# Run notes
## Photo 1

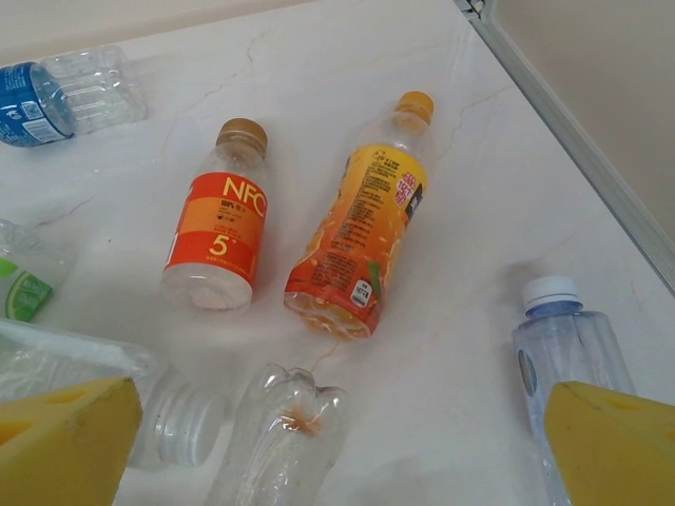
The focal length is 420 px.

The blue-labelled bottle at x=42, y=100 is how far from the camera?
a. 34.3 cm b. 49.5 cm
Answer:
a.
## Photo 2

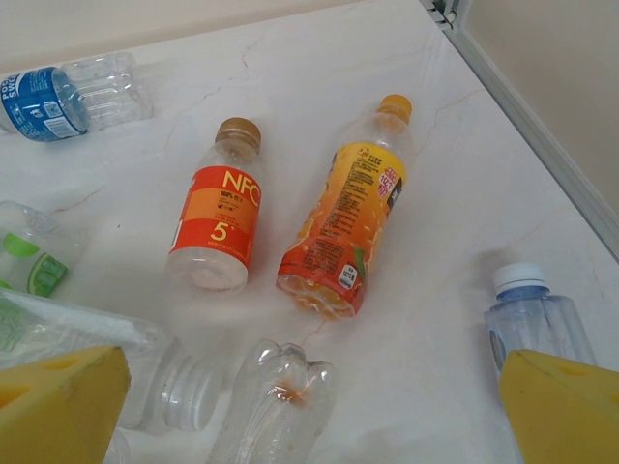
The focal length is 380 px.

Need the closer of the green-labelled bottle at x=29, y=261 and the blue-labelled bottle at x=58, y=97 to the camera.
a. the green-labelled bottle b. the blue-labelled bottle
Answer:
a.
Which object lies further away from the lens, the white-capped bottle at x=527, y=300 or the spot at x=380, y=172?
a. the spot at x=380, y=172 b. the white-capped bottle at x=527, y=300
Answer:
a.
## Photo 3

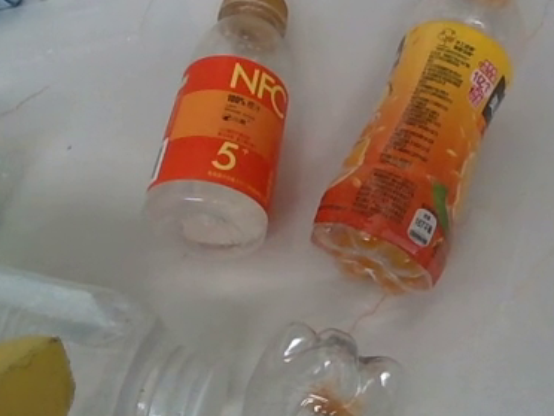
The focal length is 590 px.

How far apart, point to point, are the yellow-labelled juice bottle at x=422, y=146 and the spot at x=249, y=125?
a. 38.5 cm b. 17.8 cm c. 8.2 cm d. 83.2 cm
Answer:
c.
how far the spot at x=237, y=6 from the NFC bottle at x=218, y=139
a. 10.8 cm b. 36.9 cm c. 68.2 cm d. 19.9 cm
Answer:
a.
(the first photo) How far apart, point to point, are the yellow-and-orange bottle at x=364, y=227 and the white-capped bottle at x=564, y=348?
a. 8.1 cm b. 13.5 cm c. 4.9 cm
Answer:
b.
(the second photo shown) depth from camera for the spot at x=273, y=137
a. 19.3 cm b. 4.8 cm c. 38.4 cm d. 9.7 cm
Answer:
c.
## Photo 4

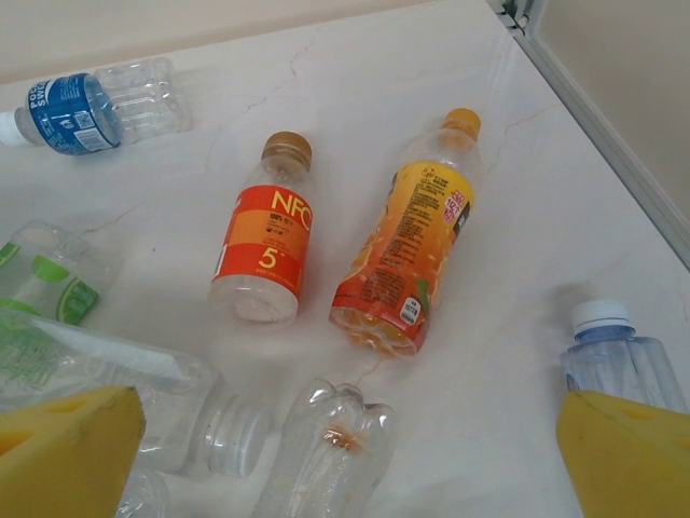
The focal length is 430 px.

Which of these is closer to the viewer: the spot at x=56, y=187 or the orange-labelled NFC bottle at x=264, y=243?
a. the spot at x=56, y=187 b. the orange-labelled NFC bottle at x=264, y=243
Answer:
b.
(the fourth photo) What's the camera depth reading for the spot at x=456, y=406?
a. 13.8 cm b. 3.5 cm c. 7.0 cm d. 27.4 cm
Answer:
d.
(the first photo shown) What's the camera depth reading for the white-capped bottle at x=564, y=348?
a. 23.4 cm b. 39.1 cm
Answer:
a.
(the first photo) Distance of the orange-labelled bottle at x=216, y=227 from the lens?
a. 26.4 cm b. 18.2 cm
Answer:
a.
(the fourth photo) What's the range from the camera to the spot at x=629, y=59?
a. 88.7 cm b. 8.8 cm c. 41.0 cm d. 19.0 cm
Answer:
c.
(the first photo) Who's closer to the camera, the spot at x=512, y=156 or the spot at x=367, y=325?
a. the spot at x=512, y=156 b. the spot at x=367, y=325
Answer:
b.
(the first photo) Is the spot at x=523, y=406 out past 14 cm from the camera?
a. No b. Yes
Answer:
b.
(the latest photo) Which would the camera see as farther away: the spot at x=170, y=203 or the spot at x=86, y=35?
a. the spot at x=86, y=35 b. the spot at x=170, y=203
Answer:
a.
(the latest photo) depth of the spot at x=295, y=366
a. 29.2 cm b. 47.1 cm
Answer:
a.
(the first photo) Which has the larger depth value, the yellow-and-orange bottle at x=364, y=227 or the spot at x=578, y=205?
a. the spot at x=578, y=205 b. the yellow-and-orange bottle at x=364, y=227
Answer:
a.
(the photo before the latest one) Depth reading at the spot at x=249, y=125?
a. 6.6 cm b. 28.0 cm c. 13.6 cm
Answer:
b.
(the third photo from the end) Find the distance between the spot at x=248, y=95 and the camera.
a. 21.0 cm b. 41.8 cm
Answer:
b.
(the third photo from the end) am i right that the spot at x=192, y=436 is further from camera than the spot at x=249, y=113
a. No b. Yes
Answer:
a.
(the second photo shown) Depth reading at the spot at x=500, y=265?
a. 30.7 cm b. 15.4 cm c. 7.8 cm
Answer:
a.
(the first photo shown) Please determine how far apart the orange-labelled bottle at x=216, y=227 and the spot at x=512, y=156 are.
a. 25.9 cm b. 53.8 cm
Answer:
a.
